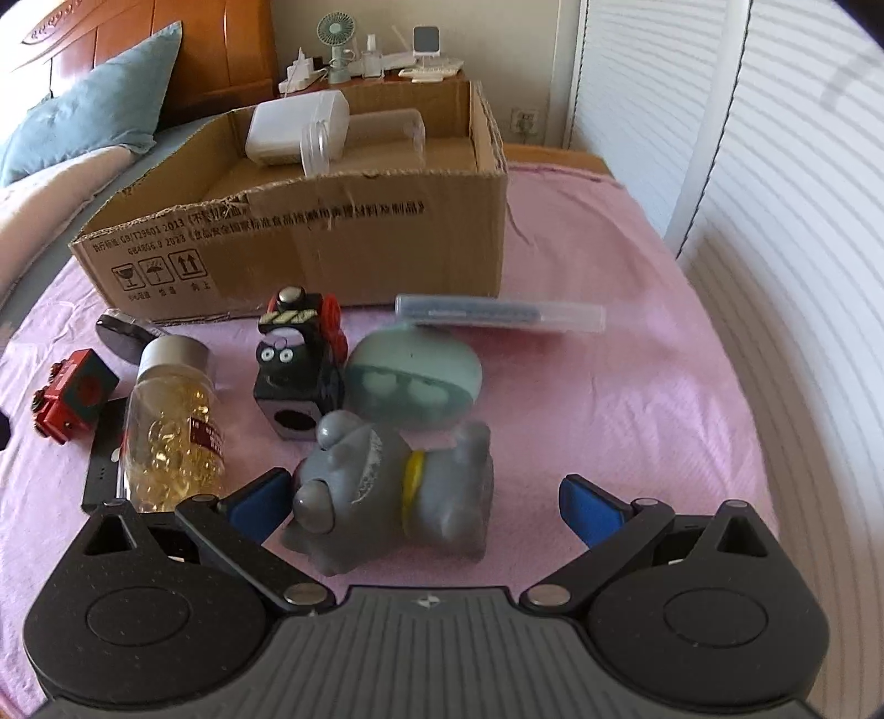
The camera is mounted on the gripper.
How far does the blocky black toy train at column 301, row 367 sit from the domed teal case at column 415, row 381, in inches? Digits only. 1.8
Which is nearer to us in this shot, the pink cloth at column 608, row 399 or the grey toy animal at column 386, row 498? grey toy animal
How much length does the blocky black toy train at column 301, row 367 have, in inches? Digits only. 2.4
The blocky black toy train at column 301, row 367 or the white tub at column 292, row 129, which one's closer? blocky black toy train
